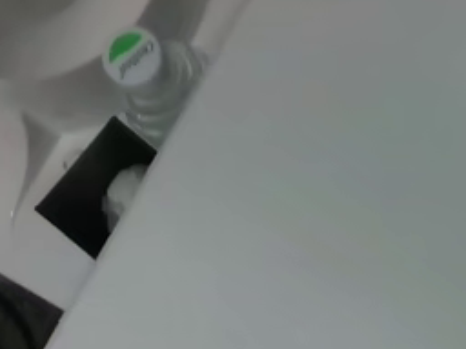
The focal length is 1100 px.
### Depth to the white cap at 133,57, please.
0.569 m

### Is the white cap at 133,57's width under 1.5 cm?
No

